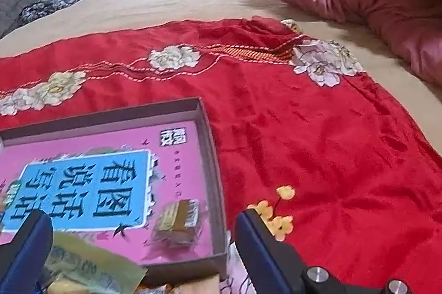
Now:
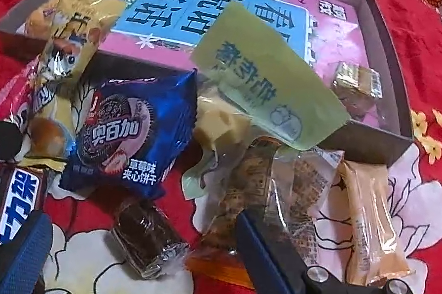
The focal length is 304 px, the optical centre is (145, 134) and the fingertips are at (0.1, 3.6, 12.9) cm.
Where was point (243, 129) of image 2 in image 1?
out of view
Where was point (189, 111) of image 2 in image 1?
out of view
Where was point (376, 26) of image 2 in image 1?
[207, 140]
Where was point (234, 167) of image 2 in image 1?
out of view
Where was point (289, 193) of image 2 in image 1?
out of view
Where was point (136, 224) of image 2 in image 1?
out of view
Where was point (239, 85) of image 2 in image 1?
[74, 268]
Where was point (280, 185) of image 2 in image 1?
out of view
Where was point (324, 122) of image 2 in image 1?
[131, 280]
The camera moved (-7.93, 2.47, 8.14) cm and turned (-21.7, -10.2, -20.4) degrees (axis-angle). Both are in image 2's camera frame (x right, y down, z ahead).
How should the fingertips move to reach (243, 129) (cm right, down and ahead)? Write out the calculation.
In image 1: out of view, so can't triangulate
Depth by eye ≈ 14.4 cm
Right of the camera ≈ 4.8 cm
Down from the camera ≈ -0.2 cm
Offset = (right, down, depth) - fingertips = (4.8, -0.2, 14.4) - (0.1, 3.6, 12.9) = (4.7, -3.8, 1.5) cm
Between the fingers? no
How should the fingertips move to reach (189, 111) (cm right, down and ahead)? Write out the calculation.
In image 1: out of view, so can't triangulate
Depth by eye ≈ 13.8 cm
Right of the camera = (x - centre x) * depth / focal length = (189 - 145) * 13.8 / 304 = 2.0 cm
Down from the camera = (y - centre y) * depth / focal length = (111 - 134) * 13.8 / 304 = -1.0 cm
Offset = (right, down, depth) - fingertips = (2.0, -1.0, 13.8) - (0.1, 3.6, 12.9) = (1.9, -4.6, 0.9) cm
Between the fingers? no
